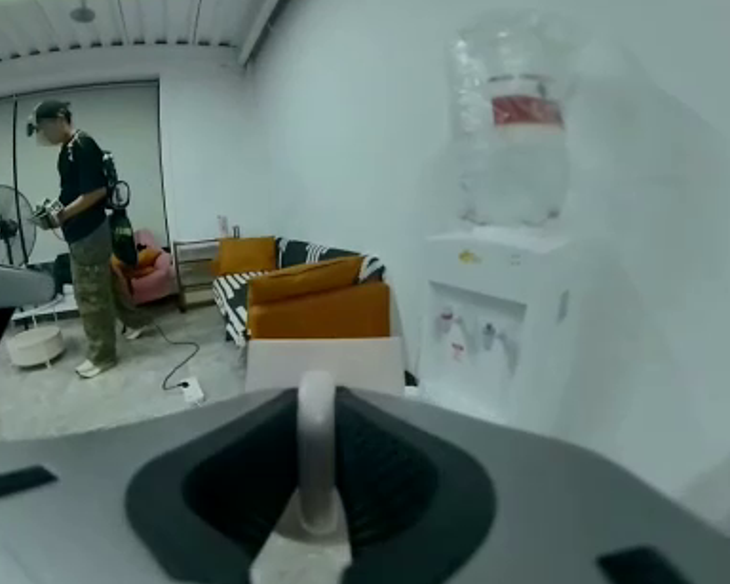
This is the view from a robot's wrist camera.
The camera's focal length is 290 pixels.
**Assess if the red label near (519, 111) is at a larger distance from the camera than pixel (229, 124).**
No

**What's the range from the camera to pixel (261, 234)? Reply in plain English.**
I'd say 289.0 cm.

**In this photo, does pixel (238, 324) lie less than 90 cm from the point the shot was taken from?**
No

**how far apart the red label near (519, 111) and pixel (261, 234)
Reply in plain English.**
Around 282.3 cm, point to point.

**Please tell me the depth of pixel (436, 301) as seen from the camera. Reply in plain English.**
Looks like 70.4 cm.

